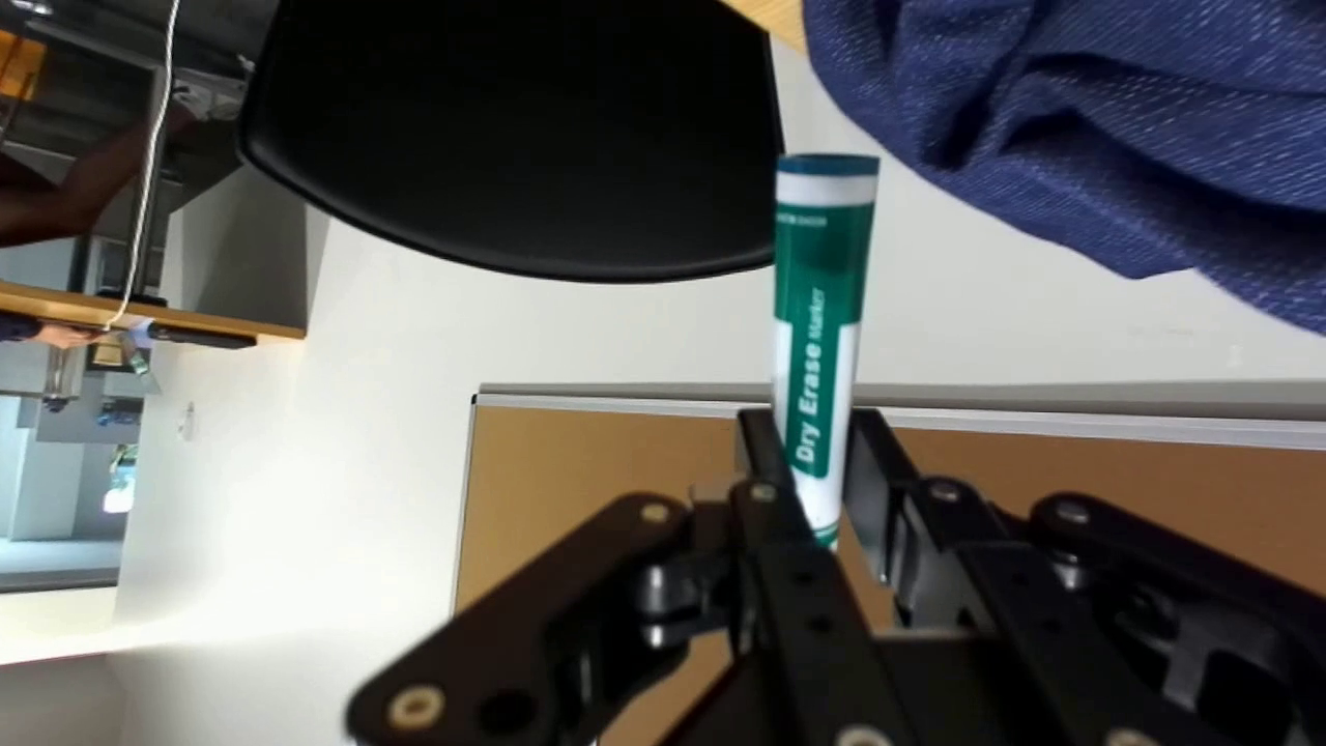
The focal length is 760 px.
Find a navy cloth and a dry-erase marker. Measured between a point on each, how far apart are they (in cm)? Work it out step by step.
Navy cloth: pixel (1108, 136), depth ≈ 29.2 cm
Dry-erase marker: pixel (822, 302), depth ≈ 14.2 cm
Difference across the image ≈ 16.1 cm
Depth difference = 29.2 − 14.2 = 15.0 cm
Distance = √(difference across the image² + depth difference²) = √(16.1² + 15.0²) = 22.0 cm
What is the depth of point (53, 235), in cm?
199.8
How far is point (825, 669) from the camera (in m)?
0.079
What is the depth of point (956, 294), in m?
0.730
